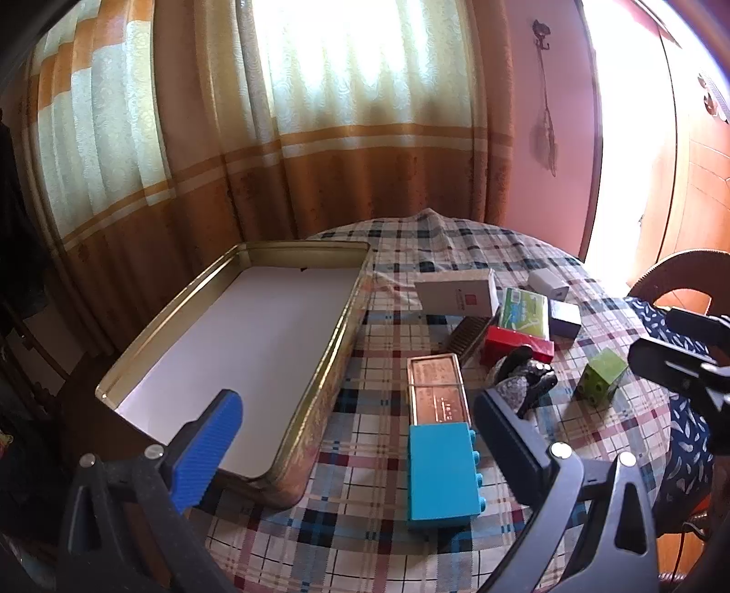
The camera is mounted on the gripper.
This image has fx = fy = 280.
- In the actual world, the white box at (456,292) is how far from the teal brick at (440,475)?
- 6.7 in
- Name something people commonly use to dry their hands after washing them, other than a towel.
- A hand dryer
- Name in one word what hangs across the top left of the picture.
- Curtains
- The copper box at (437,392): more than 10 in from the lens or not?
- No
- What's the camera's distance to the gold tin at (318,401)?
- 6.7 in
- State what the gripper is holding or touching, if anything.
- The gripper is open and does not appear to be holding anything.
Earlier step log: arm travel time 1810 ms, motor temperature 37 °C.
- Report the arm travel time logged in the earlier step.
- The arm travel time was 1810 ms.
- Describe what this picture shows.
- A gold-rimmed tray with a white bottom sits on a checked tablecloth beside a group of small boxes and blocks.
